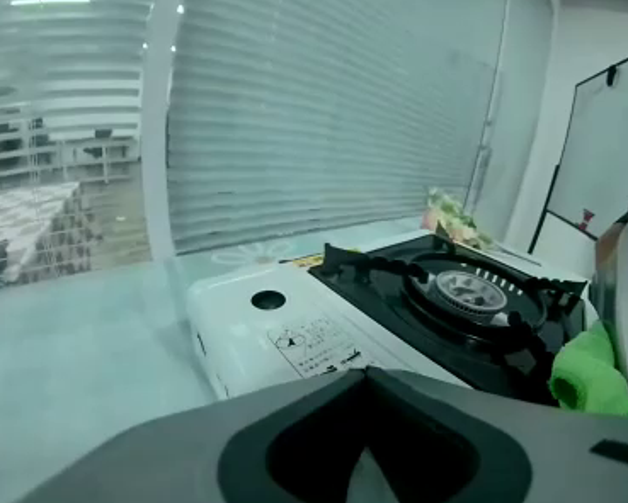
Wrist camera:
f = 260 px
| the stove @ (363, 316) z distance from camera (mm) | 164 |
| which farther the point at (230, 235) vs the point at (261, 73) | point at (230, 235) |
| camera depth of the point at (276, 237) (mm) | 486 |
